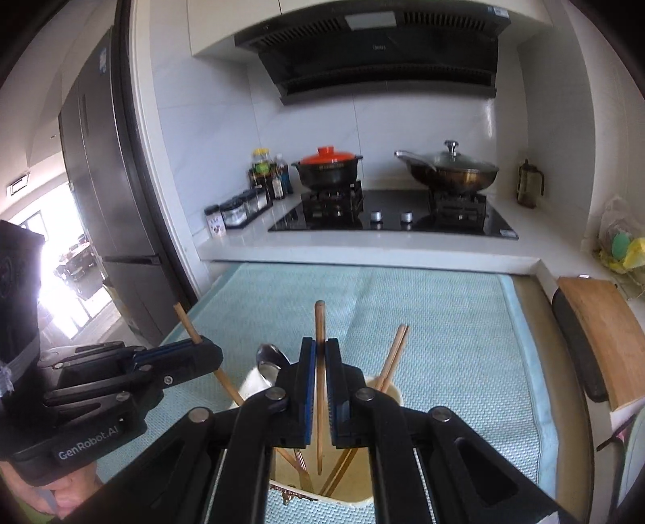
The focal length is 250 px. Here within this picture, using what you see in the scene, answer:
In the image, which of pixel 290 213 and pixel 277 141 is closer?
pixel 290 213

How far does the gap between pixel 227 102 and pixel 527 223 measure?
1.24 metres

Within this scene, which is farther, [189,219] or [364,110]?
[364,110]

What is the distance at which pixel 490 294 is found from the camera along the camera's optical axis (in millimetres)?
453

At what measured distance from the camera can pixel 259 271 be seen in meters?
0.68

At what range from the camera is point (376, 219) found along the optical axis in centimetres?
68.1

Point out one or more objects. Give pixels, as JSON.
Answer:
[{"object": "fridge", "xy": [101, 181]}, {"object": "upright chopstick", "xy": [319, 318]}, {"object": "holder", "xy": [393, 393]}]

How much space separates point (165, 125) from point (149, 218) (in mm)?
327

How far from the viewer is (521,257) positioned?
451 millimetres

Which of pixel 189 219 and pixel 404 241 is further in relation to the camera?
pixel 189 219

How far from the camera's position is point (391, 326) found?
1.469ft

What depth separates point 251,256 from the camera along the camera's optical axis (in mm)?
721

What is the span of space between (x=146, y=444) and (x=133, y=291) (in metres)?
1.13

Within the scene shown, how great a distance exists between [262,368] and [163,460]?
20.7cm

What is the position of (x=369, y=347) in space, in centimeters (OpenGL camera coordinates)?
(8.9, -12.0, -41.5)

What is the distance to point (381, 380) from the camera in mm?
214

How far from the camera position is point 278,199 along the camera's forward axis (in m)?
1.09

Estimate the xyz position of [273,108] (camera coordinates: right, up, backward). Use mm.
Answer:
(-217, 811, -962)
